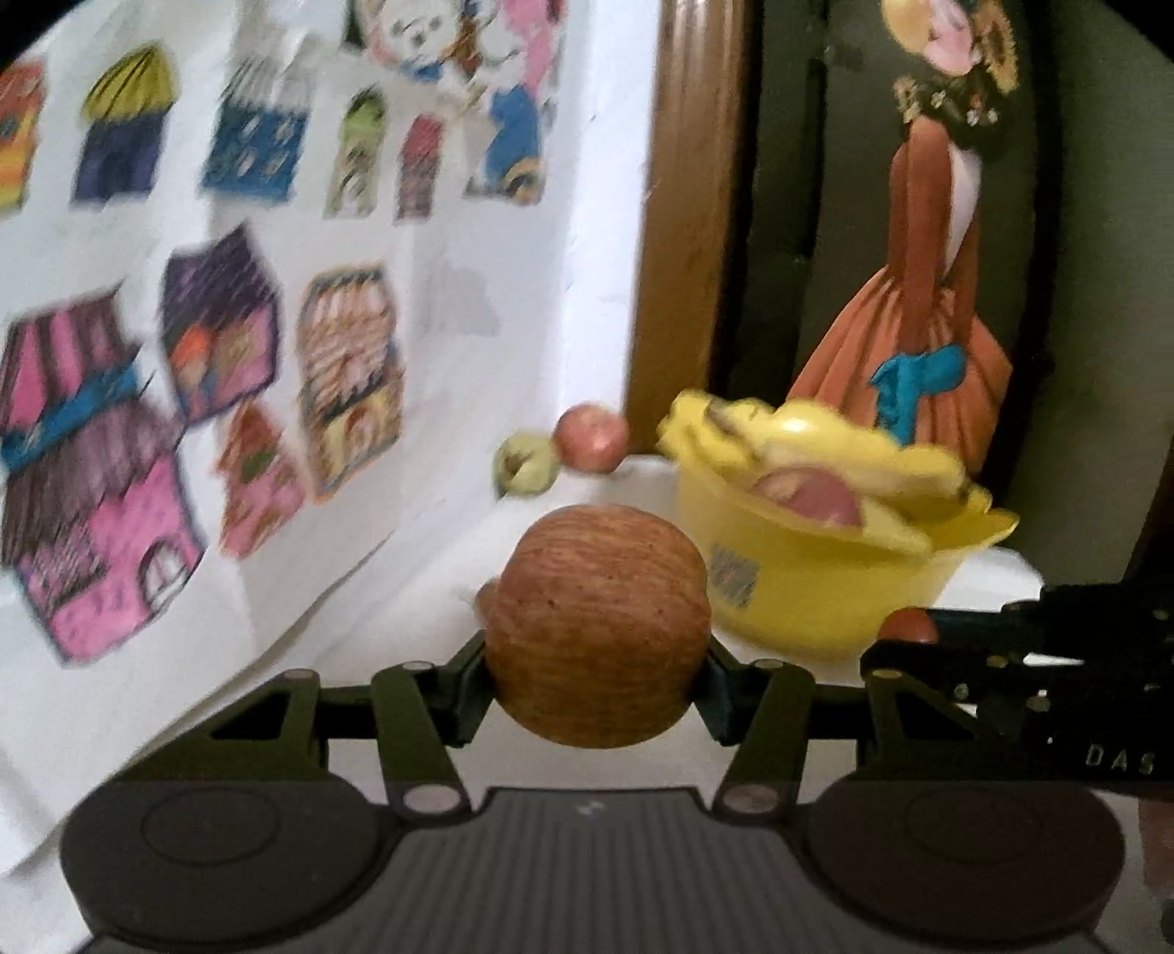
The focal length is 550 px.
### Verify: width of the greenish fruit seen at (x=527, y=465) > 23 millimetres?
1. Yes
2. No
1.

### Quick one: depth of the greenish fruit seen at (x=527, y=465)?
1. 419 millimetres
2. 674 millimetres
1.

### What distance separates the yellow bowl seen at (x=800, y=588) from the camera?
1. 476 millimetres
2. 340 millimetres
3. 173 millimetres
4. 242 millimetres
4.

